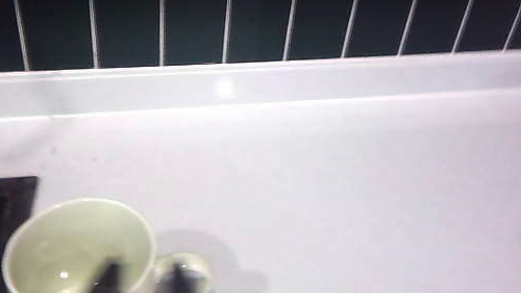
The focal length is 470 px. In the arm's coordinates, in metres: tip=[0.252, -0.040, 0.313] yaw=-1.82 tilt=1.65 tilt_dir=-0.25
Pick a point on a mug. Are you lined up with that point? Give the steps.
Mug: pixel (56, 253)
Where the gripper would land if lowered straight down: below the picture
Gap right in the picture ≈ -0.086 m
Gap up in the picture ≈ 0.178 m
Picture right, in the arm's axes = (cos(yaw), sin(yaw)) = (cos(-1.82), sin(-1.82)) = (-0.247, -0.969)
Picture up, in the arm's axes = (-sin(yaw), cos(yaw)) = (0.969, -0.247)
Move = gap right × picture right + gap up × picture up = -0.086 × (-0.247, -0.969) + 0.178 × (0.969, -0.247) = (0.194, 0.039) m
New position = tip + move = (0.252, -0.040) + (0.194, 0.039) = (0.446, -0.001) m
Distance to move = √(0.194² + 0.039²) = 0.198 m
Lined up (within 0.02 m)? 0.198 ≥ 0.02, so no
